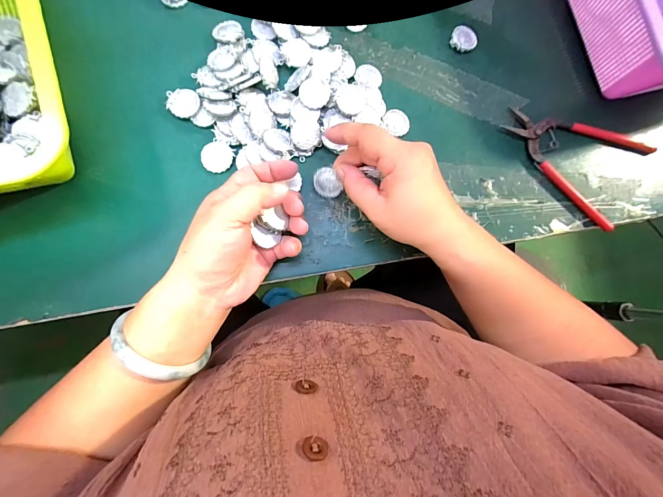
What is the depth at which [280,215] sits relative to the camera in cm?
25.1

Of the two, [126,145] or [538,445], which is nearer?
[538,445]

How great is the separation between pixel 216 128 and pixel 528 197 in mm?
312

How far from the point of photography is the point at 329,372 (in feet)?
0.626

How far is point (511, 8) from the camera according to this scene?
0.330 m

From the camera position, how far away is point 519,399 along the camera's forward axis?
0.529 ft

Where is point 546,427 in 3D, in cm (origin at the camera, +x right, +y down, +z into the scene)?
(10.5, 8.7, 14.9)

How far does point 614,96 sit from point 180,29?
440 millimetres

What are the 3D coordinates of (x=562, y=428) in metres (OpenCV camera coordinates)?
(0.112, 0.087, 0.148)

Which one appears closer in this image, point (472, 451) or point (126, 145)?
point (472, 451)

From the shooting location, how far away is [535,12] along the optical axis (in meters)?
0.331

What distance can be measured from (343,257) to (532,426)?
179 millimetres

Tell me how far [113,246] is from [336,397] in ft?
0.755

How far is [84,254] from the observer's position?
26.4cm

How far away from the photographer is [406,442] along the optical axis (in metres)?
0.154

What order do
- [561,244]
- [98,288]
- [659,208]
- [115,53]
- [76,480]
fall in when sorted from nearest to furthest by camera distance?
1. [76,480]
2. [98,288]
3. [115,53]
4. [659,208]
5. [561,244]

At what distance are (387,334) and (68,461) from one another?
0.689 ft

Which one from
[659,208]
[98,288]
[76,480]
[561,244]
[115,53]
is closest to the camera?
[76,480]

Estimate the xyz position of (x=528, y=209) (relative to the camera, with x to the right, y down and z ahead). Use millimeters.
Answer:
(198, -40, 307)

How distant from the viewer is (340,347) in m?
0.205

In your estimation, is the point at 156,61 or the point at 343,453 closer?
the point at 343,453

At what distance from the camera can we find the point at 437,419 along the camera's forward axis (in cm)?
15.6

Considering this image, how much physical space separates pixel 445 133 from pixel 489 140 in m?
0.048
